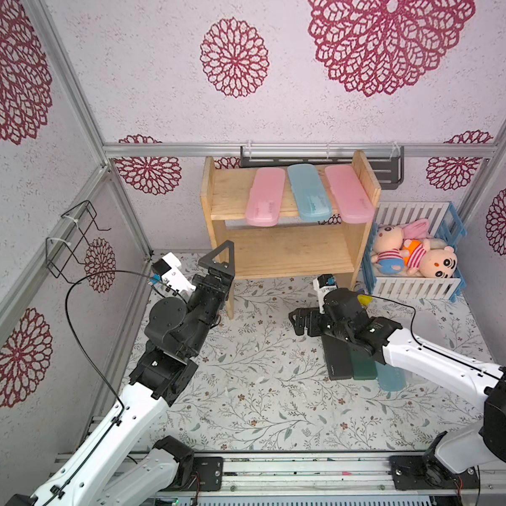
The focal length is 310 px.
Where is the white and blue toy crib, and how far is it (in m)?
(447, 229), 1.154 m
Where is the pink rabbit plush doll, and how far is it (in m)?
(388, 257), 1.070 m
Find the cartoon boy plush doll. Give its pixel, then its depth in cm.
(421, 260), 105.1 cm
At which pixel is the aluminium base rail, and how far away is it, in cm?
(401, 479), 74.1 cm
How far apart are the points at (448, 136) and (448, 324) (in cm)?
58.7
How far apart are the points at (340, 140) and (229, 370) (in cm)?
76.9
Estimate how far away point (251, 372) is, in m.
0.921
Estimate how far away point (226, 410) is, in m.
0.856
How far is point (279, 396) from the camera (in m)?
0.881
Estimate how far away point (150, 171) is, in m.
1.018
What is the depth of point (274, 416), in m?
0.846
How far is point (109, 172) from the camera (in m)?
0.970
